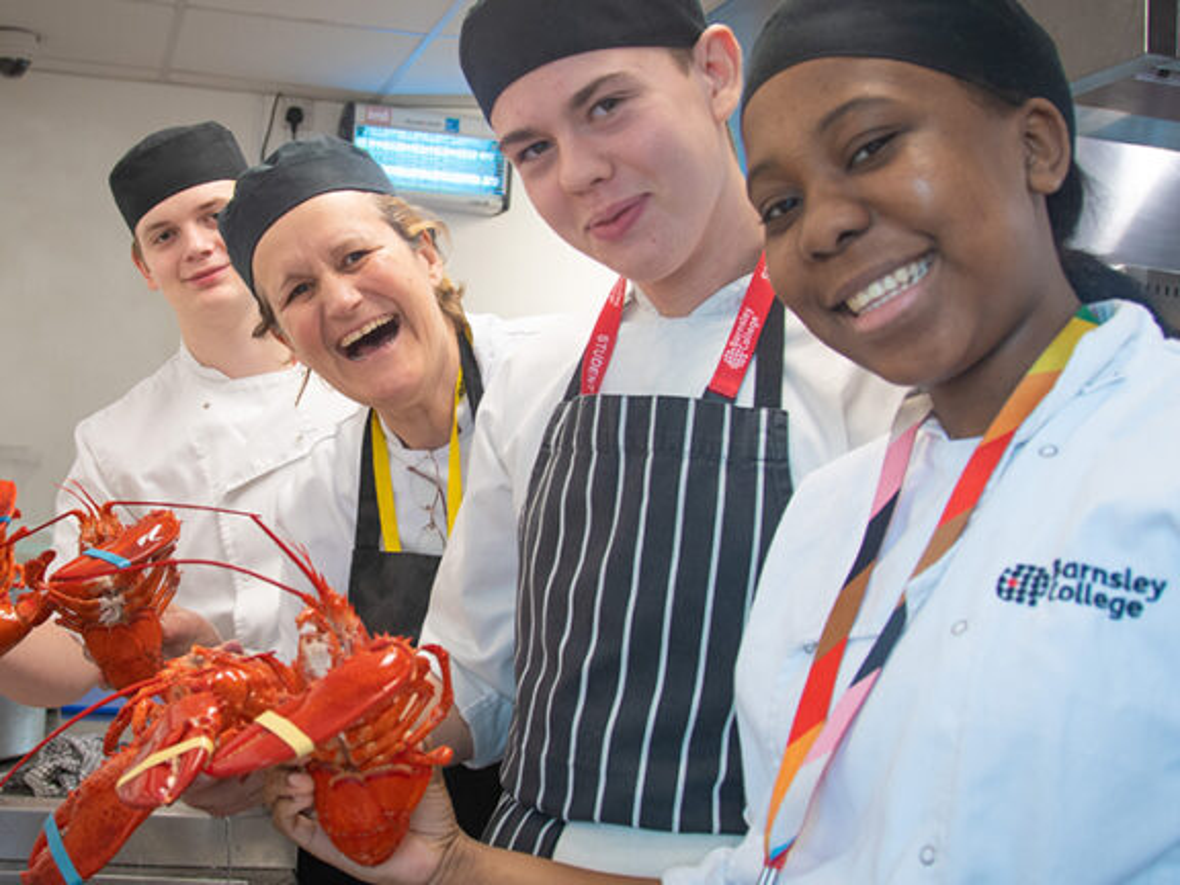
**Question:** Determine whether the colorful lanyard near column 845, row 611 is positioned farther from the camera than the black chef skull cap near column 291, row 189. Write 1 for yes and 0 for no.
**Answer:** 0

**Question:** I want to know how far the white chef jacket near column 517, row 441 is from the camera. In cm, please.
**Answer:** 125.2 centimetres

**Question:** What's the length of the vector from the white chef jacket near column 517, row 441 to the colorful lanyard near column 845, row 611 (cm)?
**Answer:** 37.1 centimetres

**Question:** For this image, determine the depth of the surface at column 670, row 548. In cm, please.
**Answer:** 110.5 centimetres

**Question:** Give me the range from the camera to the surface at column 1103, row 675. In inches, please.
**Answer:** 31.9 inches

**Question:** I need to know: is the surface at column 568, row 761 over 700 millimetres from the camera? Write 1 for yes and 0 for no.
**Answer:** 1

